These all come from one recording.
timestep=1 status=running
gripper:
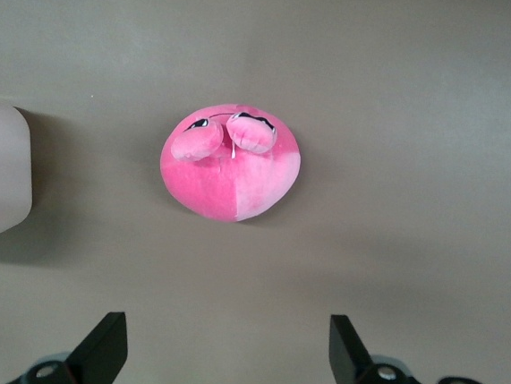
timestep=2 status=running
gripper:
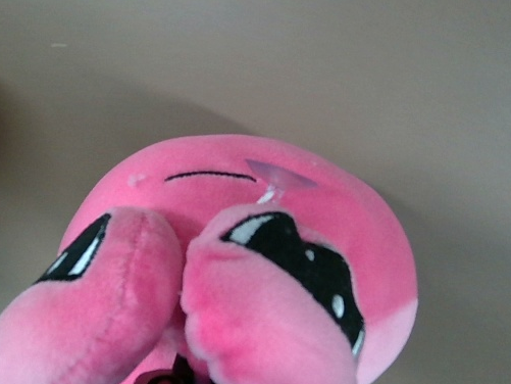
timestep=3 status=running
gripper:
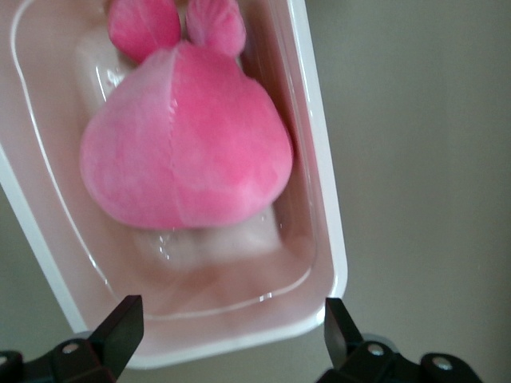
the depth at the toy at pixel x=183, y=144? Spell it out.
Twenty-two centimetres.
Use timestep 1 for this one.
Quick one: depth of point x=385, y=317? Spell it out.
Fifty-eight centimetres.
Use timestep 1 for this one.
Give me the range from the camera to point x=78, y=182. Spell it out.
Fifty-six centimetres.
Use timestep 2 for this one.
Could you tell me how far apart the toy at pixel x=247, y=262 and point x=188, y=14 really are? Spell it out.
Twenty-one centimetres.
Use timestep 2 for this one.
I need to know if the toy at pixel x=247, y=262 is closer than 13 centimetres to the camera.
Yes.
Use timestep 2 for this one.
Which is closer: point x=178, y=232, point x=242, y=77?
Point x=178, y=232.
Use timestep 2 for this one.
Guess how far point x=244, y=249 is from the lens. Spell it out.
Eleven centimetres.
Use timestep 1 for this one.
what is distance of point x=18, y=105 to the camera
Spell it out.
Fifty-four centimetres.
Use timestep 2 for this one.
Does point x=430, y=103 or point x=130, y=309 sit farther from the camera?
Point x=430, y=103.
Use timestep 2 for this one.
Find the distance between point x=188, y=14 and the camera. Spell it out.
Twenty-seven centimetres.
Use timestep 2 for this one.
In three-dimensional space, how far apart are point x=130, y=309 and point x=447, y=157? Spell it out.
Twenty-five centimetres.
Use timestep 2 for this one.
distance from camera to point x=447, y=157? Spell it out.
Twenty-eight centimetres.
